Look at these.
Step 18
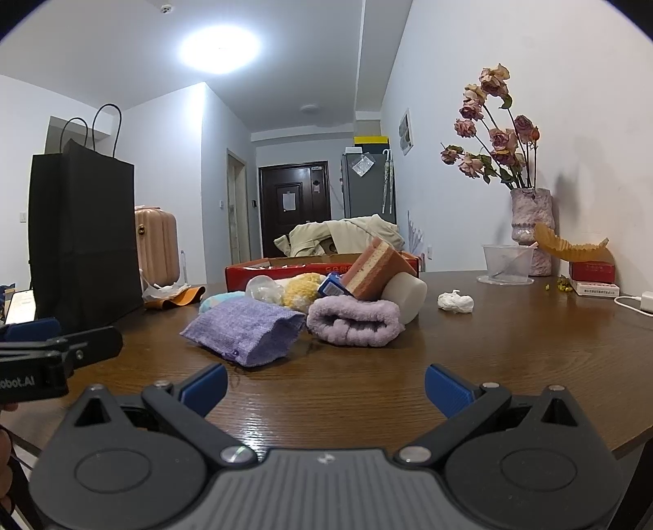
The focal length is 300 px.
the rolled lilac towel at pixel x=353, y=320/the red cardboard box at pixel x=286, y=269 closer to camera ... the rolled lilac towel
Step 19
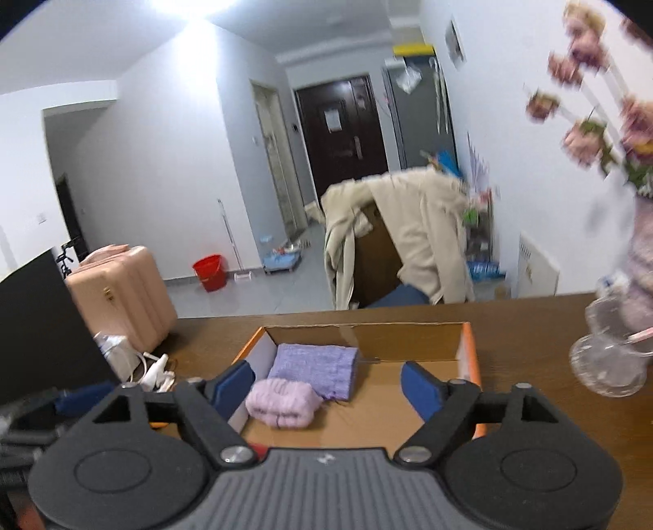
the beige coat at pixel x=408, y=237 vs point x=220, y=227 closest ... the beige coat at pixel x=408, y=237
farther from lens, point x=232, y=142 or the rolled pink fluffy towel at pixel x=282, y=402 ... point x=232, y=142
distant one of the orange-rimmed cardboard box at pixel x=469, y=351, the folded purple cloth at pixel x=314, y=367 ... the folded purple cloth
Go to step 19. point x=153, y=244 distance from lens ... 121.3 inches
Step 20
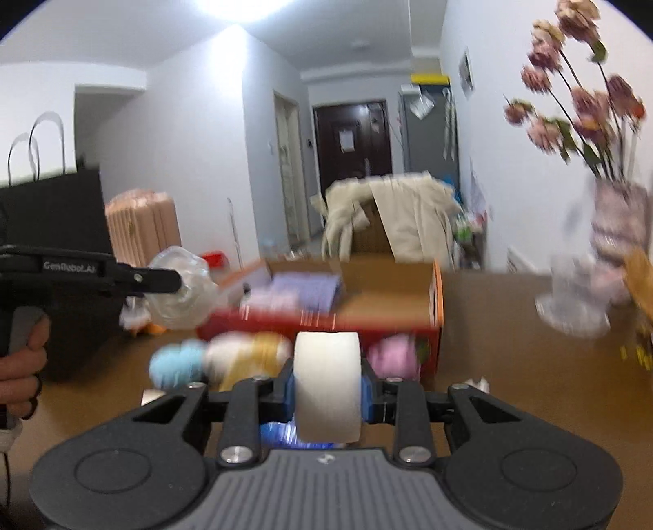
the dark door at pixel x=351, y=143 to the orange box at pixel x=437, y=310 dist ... 184.8 inches
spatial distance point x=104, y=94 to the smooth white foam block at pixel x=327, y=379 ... 180.5 inches
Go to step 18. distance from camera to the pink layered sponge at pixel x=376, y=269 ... 13.3 inches
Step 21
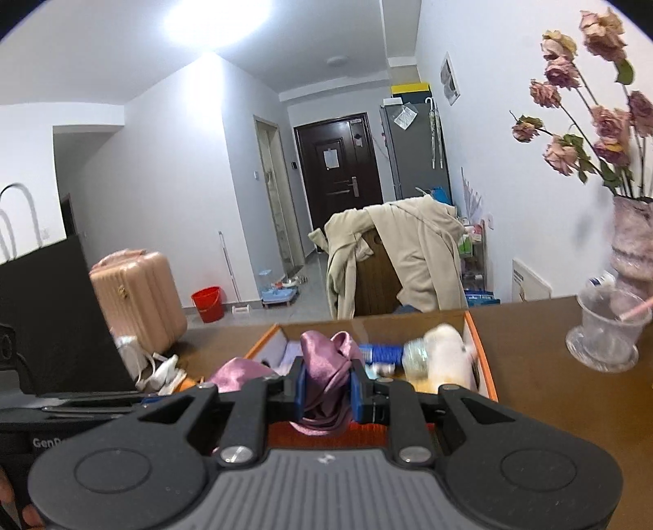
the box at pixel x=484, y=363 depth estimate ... 12.2 inches
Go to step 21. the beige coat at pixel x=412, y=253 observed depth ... 42.1 inches
